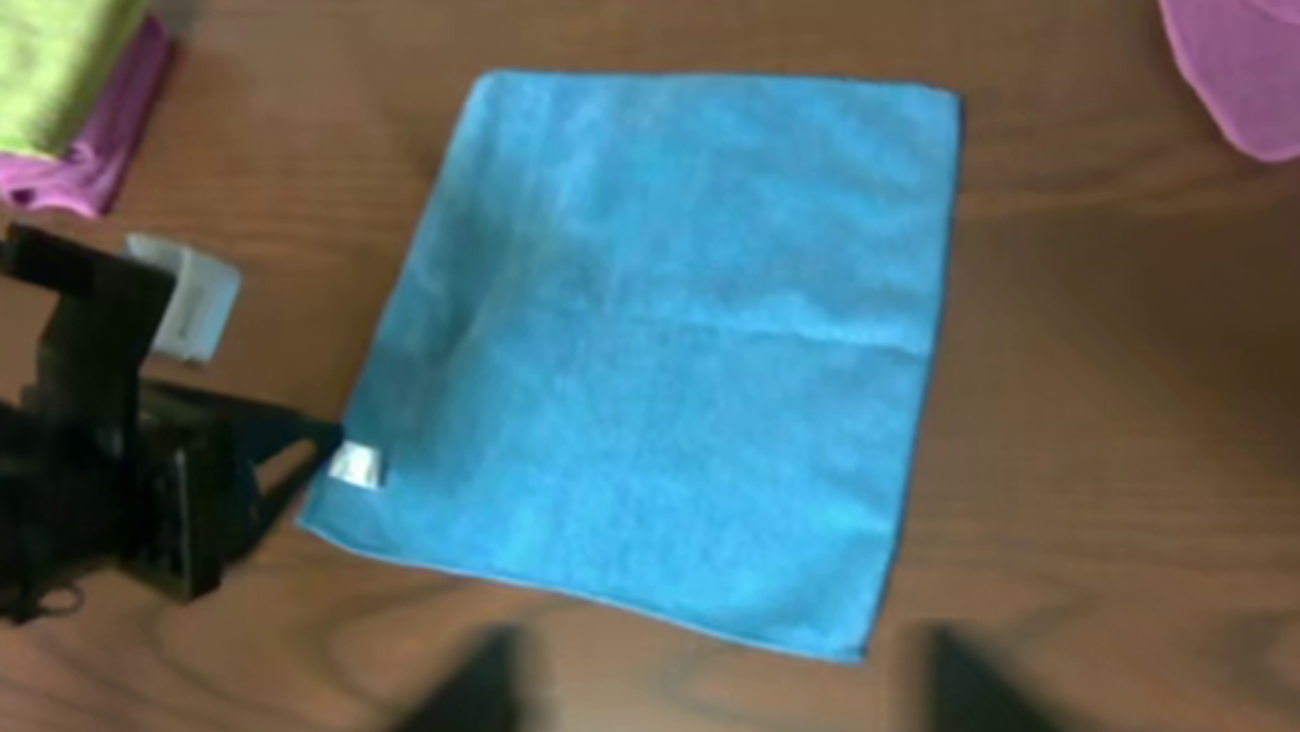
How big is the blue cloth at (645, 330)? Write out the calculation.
True span ≈ 29.2 cm
Opposite edges: (583, 597), (704, 77)
Span in the image = √((704 − 583)² + (597 − 77)²) = 534 px
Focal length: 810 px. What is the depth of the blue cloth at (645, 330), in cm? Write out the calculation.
Depth = focal length × true span / span in the image = 810 × 29.2 / 534 = 44.3 cm
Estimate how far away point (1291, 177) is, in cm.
36.4
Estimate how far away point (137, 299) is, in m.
0.284
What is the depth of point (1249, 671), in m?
0.311
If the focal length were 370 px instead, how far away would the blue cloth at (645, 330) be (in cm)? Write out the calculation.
Depth = focal length × true span / span in the image = 370 × 29.2 / 534 = 20.2 cm
